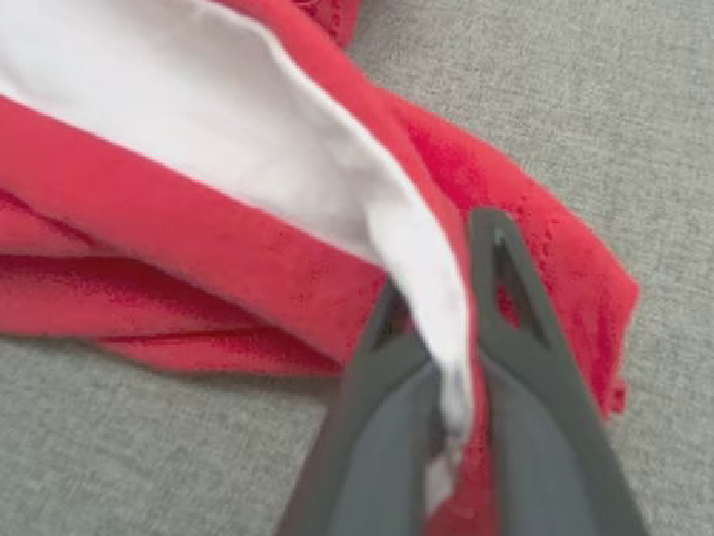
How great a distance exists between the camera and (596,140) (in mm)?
177

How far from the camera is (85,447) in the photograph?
0.492ft

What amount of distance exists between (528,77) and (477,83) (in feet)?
0.045

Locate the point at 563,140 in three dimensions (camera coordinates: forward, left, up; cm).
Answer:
(17.8, -5.0, 3.0)

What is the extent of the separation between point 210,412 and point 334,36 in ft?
0.310

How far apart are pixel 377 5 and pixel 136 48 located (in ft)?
0.277

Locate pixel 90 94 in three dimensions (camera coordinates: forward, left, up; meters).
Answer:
(0.147, 0.051, 0.033)

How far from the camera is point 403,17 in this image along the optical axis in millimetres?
204

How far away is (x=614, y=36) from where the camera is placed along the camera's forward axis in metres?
0.197

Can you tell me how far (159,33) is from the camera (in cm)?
14.4

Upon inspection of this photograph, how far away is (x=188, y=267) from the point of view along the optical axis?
138mm

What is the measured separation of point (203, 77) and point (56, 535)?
0.084 m

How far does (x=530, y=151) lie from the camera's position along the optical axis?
177mm

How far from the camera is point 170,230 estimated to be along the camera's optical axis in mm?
138

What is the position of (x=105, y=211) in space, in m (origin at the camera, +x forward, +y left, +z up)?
(0.141, 0.045, 0.010)

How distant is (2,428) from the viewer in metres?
0.153

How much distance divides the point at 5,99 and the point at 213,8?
4.8 cm

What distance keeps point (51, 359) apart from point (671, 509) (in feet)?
0.395
